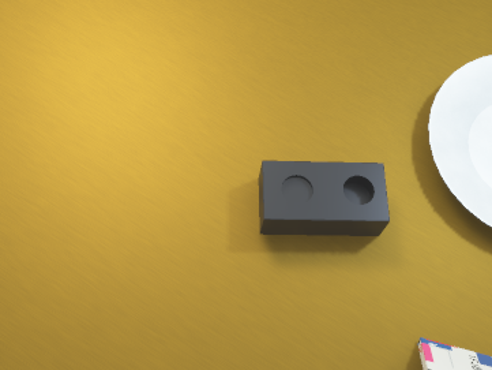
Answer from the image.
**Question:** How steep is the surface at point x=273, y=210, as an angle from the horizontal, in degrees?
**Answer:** Roughly 1°.

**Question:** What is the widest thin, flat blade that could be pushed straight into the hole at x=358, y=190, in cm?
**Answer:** Roughly 2 centimetres.

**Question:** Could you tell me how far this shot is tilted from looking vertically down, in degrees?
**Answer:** Roughly 23°.

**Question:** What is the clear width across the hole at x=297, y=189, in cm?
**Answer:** Roughly 2 centimetres.

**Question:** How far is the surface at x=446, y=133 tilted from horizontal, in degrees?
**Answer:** Roughly 24°.

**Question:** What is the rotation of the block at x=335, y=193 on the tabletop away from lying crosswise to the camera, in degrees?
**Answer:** Roughly 1°.

